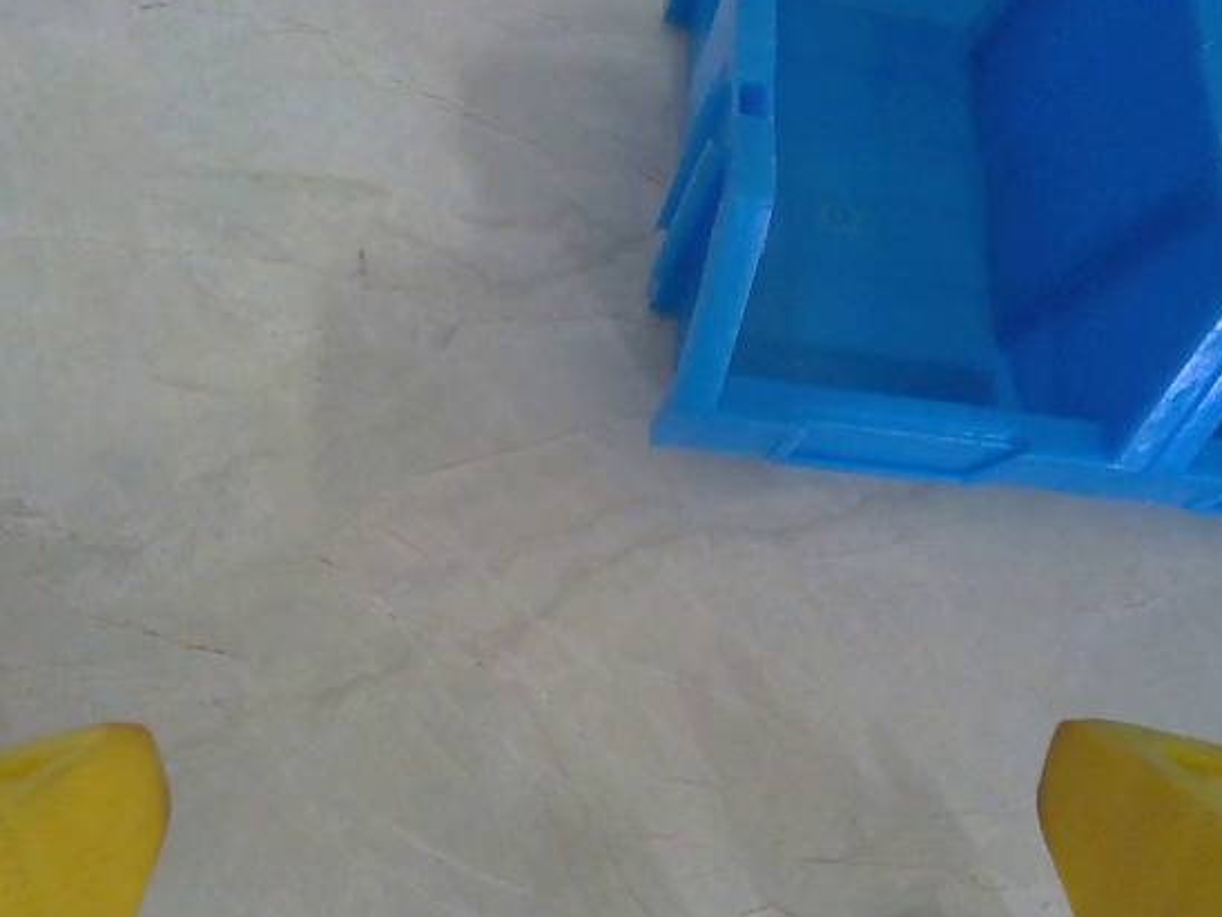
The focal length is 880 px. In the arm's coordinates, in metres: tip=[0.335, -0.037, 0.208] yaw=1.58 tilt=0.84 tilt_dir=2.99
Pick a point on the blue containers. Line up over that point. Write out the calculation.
Blue containers: at (897, 438)
Spot straight below the gripper: (490, 778)
Offset right in the image ~ 0.118 m
Offset up in the image ~ 0.096 m
Image right, in the arm's axes = (cos(yaw), sin(yaw)) = (cos(1.58), sin(1.58)) = (-0.009, 1.000)
Image up, in the arm's axes = (-sin(yaw), cos(yaw)) = (-1.000, -0.009)
Move = offset right * image right + offset up * image up = 0.118 * (-0.009, 1.000) + 0.096 * (-1.000, -0.009) = (-0.097, 0.117) m
Goal = tip + move = (0.335, -0.037) + (-0.097, 0.117) = (0.238, 0.080) m
Length of the move = sqrt((-0.097)**2 + 0.117**2) = 0.152 m
Lined up before the move (within 0.02 m)? 0.152 >= 0.02, so no
